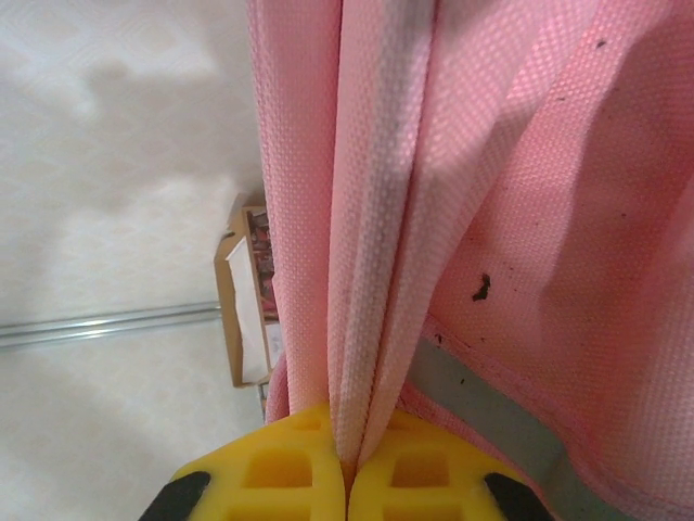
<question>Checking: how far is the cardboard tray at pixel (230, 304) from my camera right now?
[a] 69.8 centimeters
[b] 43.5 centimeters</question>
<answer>[a] 69.8 centimeters</answer>
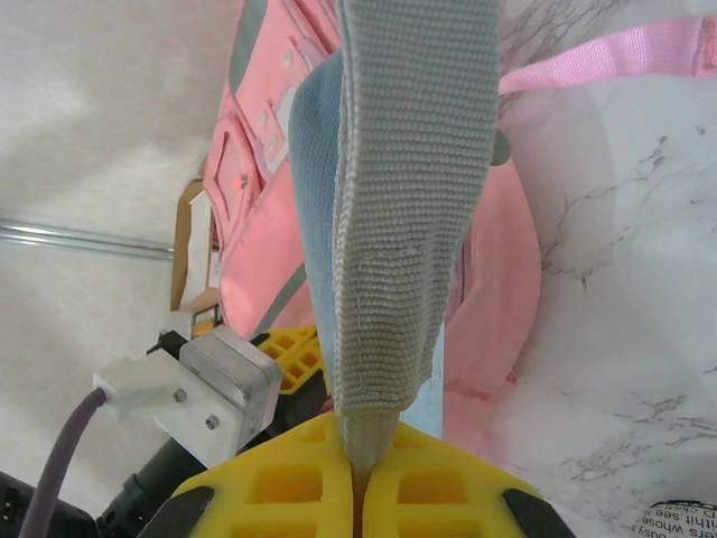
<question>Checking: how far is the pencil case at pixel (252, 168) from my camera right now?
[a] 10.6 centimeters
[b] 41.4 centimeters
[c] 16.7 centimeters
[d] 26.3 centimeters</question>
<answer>[b] 41.4 centimeters</answer>
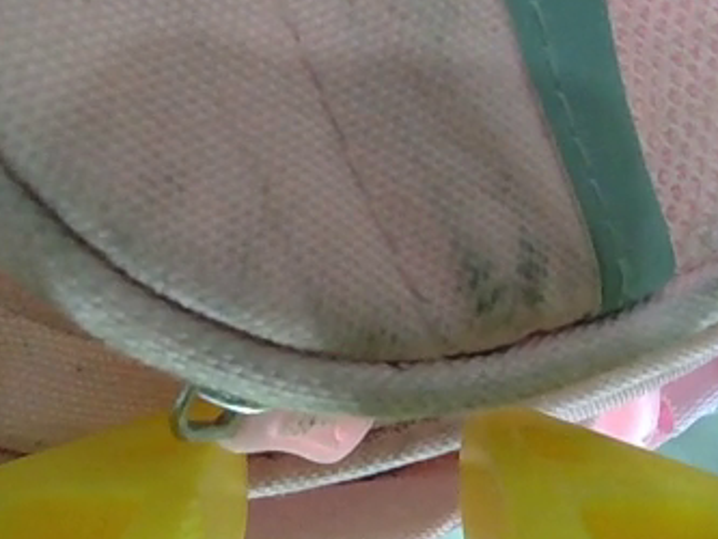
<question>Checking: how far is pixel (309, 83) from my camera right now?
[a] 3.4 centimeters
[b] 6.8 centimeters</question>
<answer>[b] 6.8 centimeters</answer>
